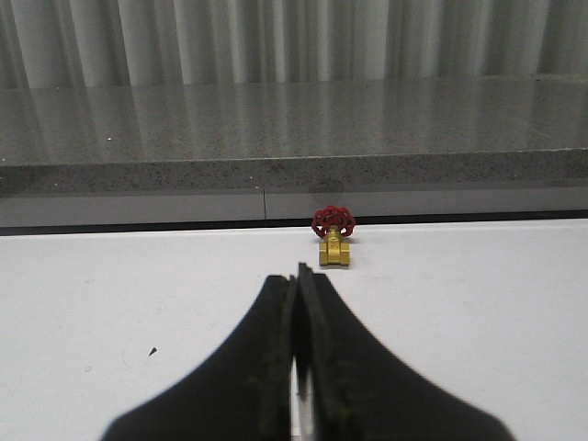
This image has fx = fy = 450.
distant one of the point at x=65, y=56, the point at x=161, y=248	the point at x=65, y=56
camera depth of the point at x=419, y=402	6.5 centimetres
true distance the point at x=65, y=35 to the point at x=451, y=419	120.9 centimetres
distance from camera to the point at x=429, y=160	55.8 centimetres
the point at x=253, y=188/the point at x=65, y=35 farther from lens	the point at x=65, y=35
